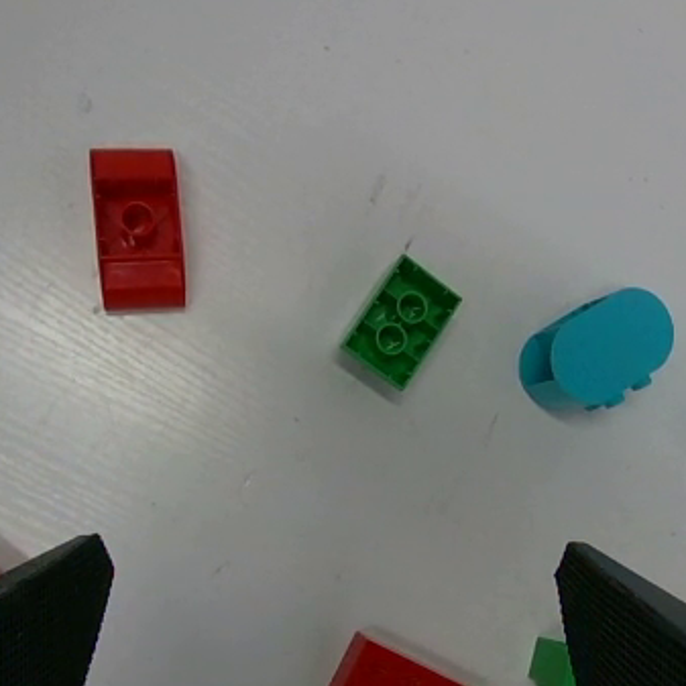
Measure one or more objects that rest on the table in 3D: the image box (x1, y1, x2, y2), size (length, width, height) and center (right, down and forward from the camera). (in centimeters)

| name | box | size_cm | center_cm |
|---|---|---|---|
| red toy block | [90, 149, 185, 311] | [5.9, 3.2, 1.9] | [-7.9, -4.2, 31.9] |
| green toy block | [342, 256, 462, 391] | [4.8, 3.2, 2.1] | [2.4, -0.7, 33.7] |
| blue toy block | [519, 287, 674, 409] | [6.4, 4.2, 3.1] | [10.8, 0.5, 34.9] |

